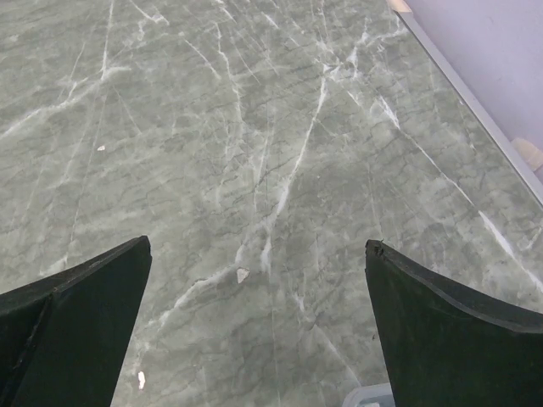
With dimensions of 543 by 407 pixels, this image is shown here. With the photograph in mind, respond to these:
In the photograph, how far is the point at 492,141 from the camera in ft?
0.861

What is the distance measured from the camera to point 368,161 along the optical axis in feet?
0.828

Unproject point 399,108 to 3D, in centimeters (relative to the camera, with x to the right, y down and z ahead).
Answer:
(9.6, -7.1, 27.5)

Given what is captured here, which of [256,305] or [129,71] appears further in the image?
[129,71]

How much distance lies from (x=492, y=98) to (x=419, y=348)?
27.3 cm

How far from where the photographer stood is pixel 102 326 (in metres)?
0.108

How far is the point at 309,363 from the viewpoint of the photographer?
19.2 centimetres

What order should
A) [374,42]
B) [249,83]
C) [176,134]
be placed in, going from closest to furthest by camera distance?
[176,134], [249,83], [374,42]

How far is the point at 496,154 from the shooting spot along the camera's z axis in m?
0.257

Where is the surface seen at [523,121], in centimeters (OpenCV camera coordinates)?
(19.0, -6.2, 27.7)

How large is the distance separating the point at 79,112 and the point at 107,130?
1.16 inches

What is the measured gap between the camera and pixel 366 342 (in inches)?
7.74

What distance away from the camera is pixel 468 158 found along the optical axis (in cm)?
25.5

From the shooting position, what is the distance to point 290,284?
0.693ft

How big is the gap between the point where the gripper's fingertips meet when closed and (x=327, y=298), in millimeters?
78

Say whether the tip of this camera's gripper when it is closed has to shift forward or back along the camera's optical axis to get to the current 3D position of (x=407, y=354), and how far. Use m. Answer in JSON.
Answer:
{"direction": "back", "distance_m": 0.046}

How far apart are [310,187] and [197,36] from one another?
172 millimetres

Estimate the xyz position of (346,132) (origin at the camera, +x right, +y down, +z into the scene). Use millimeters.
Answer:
(54, -51, 264)

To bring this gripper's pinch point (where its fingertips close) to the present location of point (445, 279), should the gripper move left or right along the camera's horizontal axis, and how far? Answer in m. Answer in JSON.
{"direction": "right", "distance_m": 0.054}

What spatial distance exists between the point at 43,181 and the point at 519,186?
0.316 m

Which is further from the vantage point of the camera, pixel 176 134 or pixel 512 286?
pixel 176 134

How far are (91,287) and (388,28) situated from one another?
31.8 cm

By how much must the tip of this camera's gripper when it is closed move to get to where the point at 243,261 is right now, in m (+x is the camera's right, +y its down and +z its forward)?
(-0.010, 0.016, 0.068)

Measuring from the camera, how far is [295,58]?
0.300 metres

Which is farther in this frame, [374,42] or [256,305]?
[374,42]

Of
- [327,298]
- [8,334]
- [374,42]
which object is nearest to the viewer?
[8,334]

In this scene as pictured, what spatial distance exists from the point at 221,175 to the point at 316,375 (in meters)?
0.133
